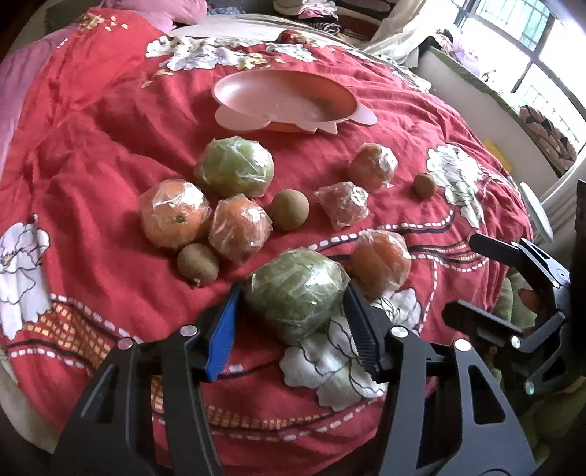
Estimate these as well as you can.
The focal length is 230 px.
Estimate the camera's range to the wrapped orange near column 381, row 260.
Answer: about 12.2 centimeters
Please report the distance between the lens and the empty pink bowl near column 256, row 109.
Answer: about 20.3 centimeters
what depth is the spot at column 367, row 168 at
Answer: about 16.3 centimeters
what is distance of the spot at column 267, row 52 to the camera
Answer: about 31.0 centimeters
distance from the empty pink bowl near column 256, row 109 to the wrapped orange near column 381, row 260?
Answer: about 18.6 centimeters
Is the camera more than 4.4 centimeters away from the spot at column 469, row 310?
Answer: yes
